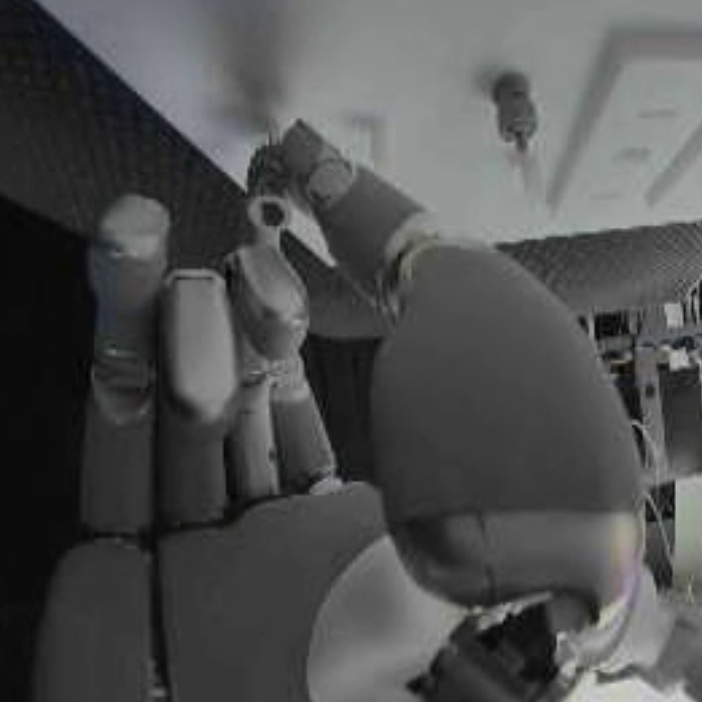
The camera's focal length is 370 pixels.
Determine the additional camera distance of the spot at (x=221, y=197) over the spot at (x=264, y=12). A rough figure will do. 11 centimeters.
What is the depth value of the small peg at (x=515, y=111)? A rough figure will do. I'd estimate 10 centimeters.
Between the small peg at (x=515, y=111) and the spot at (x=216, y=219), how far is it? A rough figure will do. Around 18 centimeters, point to point.
